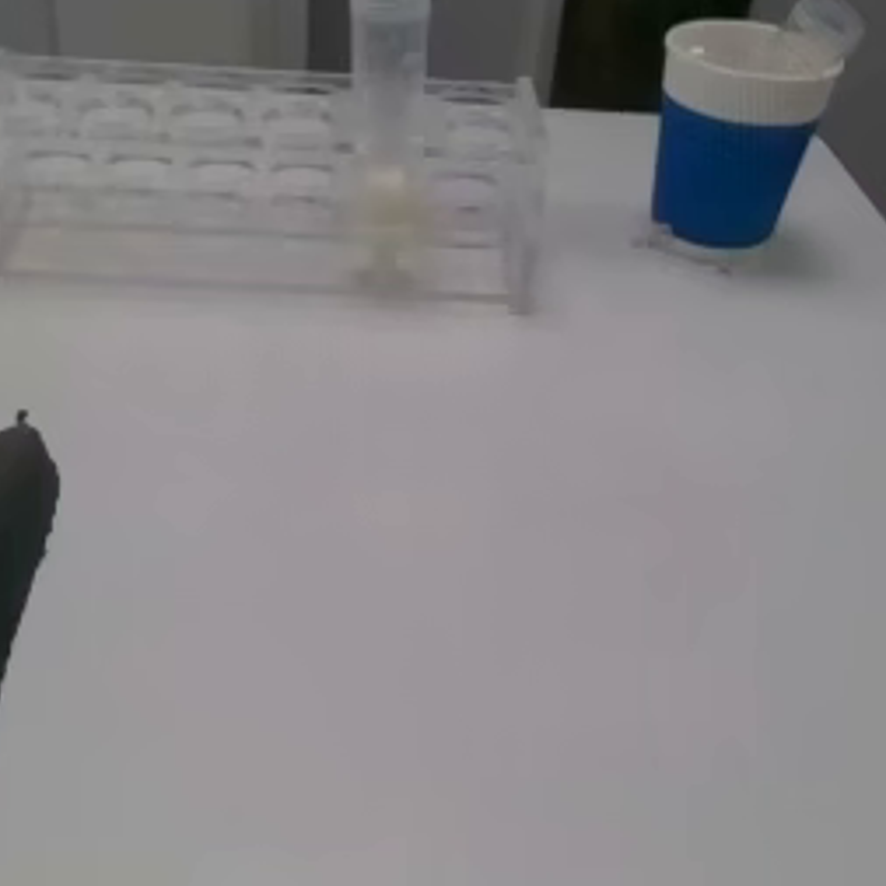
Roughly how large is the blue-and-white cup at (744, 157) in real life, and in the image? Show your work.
Physical size ≈ 10.0 cm
Edge pixels: (737, 246), (757, 22)
Size in pixels = √((757 − 737)² + (246 − 22)²) = 225 px
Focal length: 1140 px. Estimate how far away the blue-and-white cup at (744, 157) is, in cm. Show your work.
Distance from the camera = focal length × physical size ÷ size in pixels = 1140 × 10.0 ÷ 225 = 50.7 cm
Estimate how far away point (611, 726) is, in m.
0.317
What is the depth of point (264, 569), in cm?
35.7
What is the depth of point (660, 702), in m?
0.325
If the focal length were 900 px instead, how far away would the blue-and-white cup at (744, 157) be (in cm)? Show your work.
Distance from the camera = focal length × physical size ÷ size in pixels = 900 × 10.0 ÷ 225 = 40.0 cm
